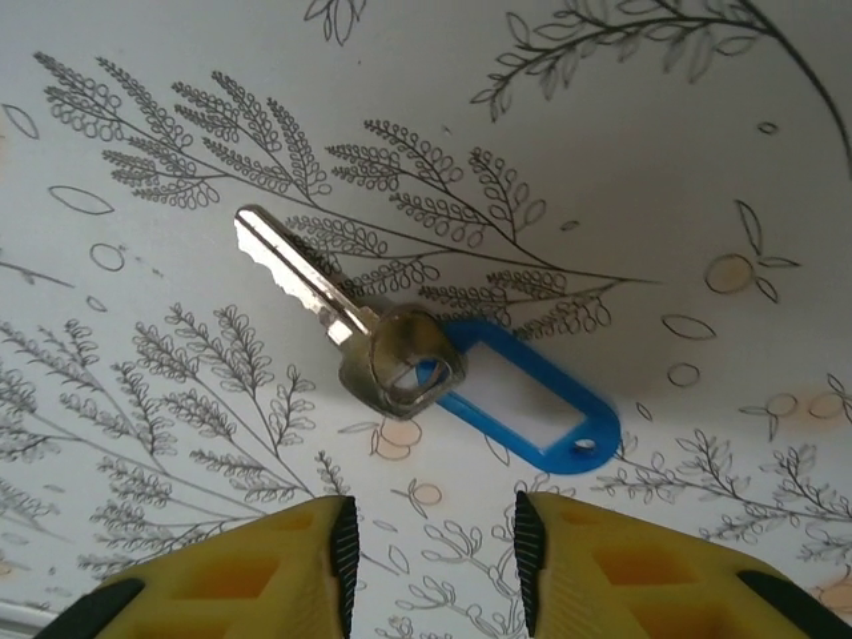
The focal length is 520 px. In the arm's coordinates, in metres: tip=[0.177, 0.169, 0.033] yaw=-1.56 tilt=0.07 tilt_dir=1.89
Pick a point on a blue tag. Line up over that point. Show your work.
Blue tag: at (587, 446)
Where the gripper would land: (441, 429)
Gap right in the image: about 0.032 m
Gap up in the image: about -0.003 m
Image right, in the arm's axes = (cos(yaw), sin(yaw)) = (cos(-1.56), sin(-1.56)) = (0.011, -1.000)
Image up, in the arm's axes = (-sin(yaw), cos(yaw)) = (1.000, 0.011)
Move = gap right * image right + gap up * image up = 0.032 * (0.011, -1.000) + (-0.003) * (1.000, 0.011) = (-0.003, -0.032) m
New position = tip + move = (0.177, 0.169) + (-0.003, -0.032) = (0.174, 0.137) m
Length of the move = sqrt((-0.003)^2 + (-0.032)^2) = 0.032 m
Already lined up (within 0.02 m)? 0.032 >= 0.02, so no
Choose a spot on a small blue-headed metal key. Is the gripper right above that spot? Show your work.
Small blue-headed metal key: at (401, 340)
Where the gripper would land: (441, 429)
Gap right in the image: about -0.008 m
Gap up in the image: about 0.024 m
Image right, in the arm's axes = (cos(yaw), sin(yaw)) = (cos(-1.56), sin(-1.56)) = (0.011, -1.000)
Image up, in the arm's axes = (-sin(yaw), cos(yaw)) = (1.000, 0.011)
Move = gap right * image right + gap up * image up = -0.008 * (0.011, -1.000) + 0.024 * (1.000, 0.011) = (0.024, 0.008) m
New position = tip + move = (0.177, 0.169) + (0.024, 0.008) = (0.201, 0.177) m
Length of the move = sqrt(0.024^2 + 0.008^2) = 0.025 m
Lined up (within 0.02 m)? 0.025 >= 0.02, so no
